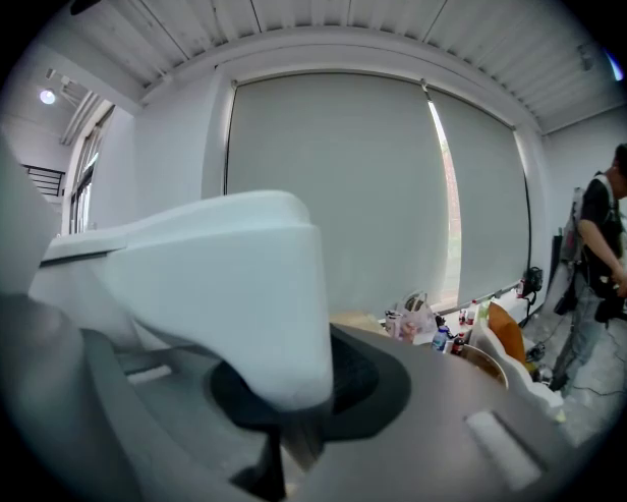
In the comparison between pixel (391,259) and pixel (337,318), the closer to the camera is pixel (337,318).
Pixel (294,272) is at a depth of 60mm.
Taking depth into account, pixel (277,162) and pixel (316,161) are 263mm apart.
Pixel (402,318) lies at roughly 874mm from the camera.
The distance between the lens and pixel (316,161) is 934mm.
